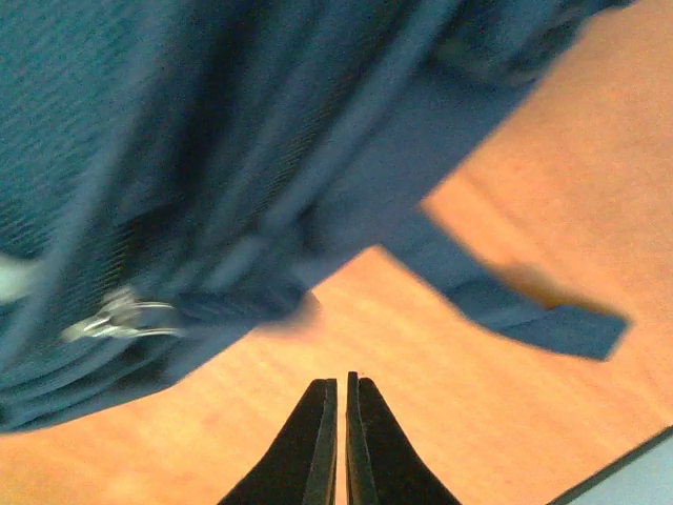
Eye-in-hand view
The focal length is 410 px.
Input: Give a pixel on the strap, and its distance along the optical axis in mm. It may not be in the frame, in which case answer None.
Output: <526, 305>, 186 mm
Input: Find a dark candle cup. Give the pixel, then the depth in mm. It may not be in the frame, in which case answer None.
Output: None
